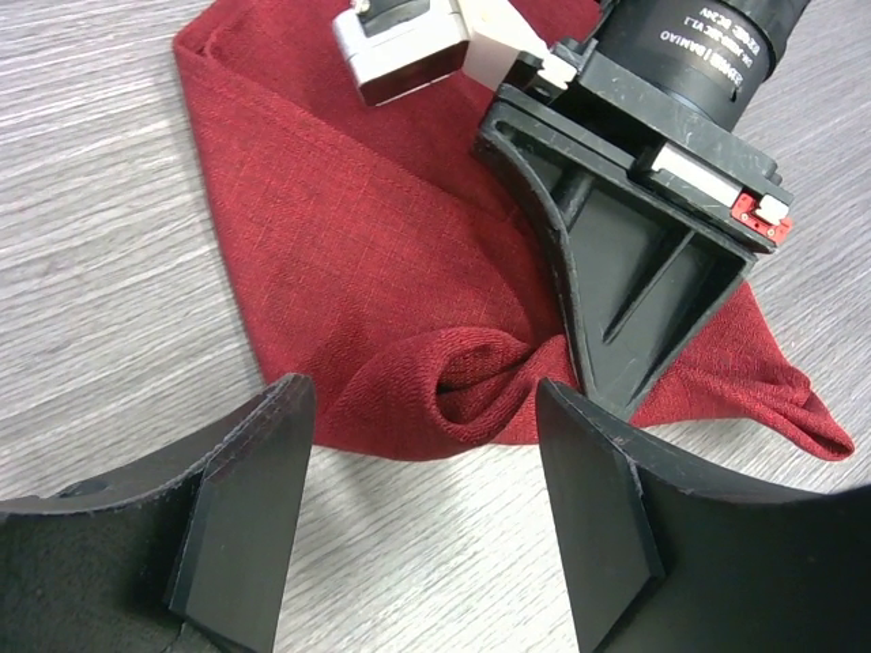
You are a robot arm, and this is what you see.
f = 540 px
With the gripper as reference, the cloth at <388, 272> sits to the left.
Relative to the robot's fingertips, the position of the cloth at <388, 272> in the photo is higher.
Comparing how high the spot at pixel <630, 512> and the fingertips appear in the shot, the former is lower.
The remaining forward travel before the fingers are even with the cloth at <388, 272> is 72mm.
